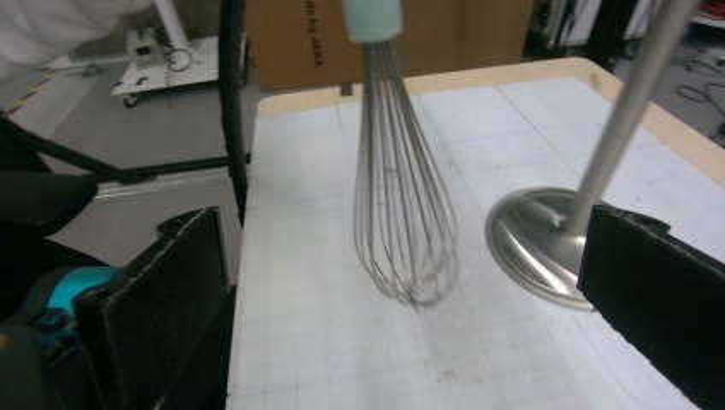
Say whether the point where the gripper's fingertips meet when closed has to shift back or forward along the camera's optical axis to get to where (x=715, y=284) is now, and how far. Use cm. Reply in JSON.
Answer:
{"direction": "back", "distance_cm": 5.4}

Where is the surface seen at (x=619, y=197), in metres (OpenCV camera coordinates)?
(0.269, -0.008, 0.385)

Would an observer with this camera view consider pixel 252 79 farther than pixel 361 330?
Yes

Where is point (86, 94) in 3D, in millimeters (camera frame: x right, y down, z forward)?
(-1640, -655, 2194)

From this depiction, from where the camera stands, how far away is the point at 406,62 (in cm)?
201.5

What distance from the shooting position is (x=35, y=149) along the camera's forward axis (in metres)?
1.37

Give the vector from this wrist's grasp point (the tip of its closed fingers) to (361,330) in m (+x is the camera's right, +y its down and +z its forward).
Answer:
(-0.009, 0.094, 0.185)

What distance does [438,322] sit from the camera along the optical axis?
11.73 inches

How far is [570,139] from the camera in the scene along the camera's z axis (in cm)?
46.3

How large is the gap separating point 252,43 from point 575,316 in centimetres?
186.9

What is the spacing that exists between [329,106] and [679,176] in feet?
1.46

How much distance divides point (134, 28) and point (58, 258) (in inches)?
100.46

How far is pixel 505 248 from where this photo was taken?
34.1cm

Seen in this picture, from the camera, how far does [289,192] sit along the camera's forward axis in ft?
1.40

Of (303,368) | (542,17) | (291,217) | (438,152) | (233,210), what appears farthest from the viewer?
(542,17)

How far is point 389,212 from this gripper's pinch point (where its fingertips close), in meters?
0.27

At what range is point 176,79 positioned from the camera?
208.3 centimetres

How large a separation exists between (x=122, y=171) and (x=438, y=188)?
5.014 ft

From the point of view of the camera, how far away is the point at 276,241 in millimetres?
374

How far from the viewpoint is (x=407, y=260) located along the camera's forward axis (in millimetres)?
345

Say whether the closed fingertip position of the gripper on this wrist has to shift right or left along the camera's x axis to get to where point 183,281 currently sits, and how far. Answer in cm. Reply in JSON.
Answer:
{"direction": "left", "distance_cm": 4.5}

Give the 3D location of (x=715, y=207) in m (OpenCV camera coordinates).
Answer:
(0.349, 0.003, 0.364)

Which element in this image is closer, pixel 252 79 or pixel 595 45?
pixel 595 45

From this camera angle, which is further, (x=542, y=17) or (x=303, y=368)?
(x=542, y=17)

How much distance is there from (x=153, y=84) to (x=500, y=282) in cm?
229.3

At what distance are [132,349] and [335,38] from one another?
6.457 feet

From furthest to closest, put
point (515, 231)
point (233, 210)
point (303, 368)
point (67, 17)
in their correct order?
point (233, 210)
point (515, 231)
point (303, 368)
point (67, 17)
